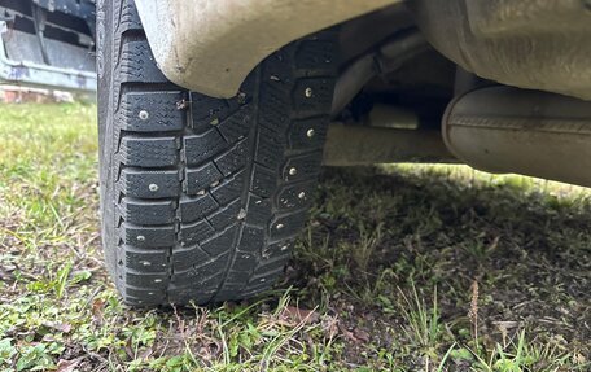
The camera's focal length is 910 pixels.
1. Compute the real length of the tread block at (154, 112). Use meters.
Around 0.05 meters, longest side.
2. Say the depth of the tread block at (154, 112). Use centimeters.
It's roughly 68 centimeters from the lens.
